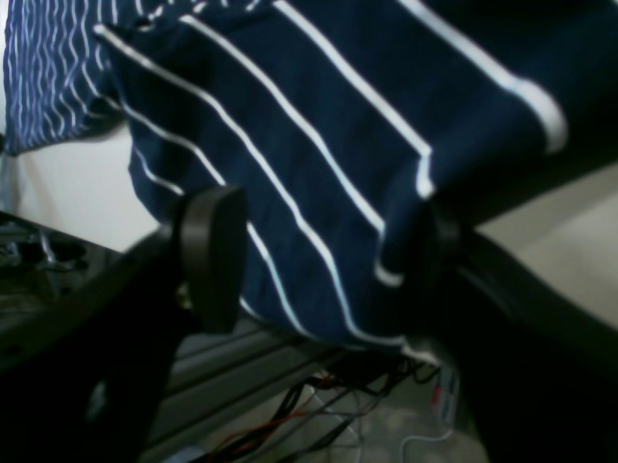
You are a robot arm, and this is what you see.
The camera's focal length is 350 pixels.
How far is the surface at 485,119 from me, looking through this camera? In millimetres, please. 89 millimetres
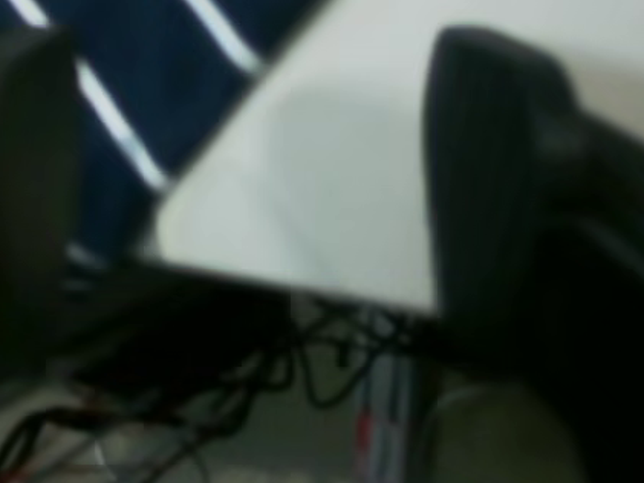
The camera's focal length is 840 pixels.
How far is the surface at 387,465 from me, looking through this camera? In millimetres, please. 900 millimetres
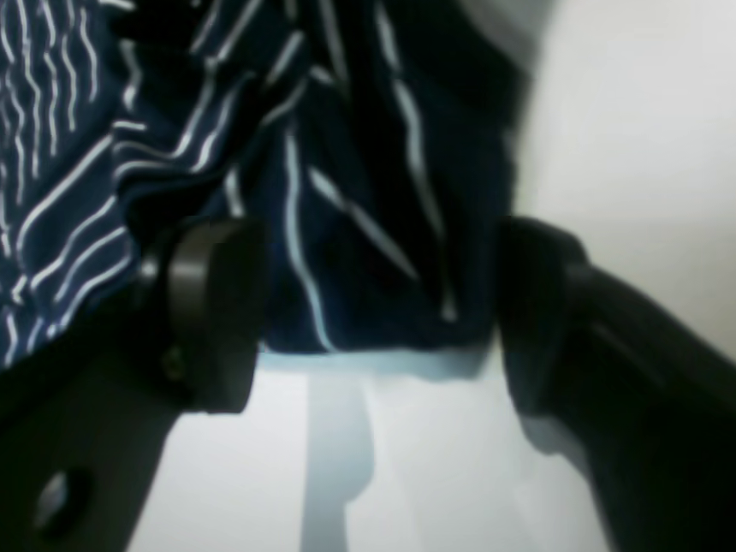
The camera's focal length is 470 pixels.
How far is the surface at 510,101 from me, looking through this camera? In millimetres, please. 114 millimetres
